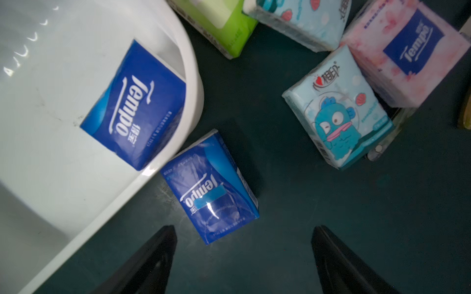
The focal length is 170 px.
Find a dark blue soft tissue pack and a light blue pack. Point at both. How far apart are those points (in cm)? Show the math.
Dark blue soft tissue pack: at (133, 118), depth ≈ 10.6 cm
Light blue pack: at (332, 102), depth ≈ 12.1 cm
Gap in the image plane ≈ 13.7 cm
Depth gap = 12.1 - 10.6 = 1.5 cm
Straight-line distance = √(gap in the image plane² + depth gap²) = √(13.7² + 1.5²) = 13.8 cm
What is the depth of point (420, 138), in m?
0.157
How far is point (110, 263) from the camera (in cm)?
17.6
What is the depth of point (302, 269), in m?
0.174
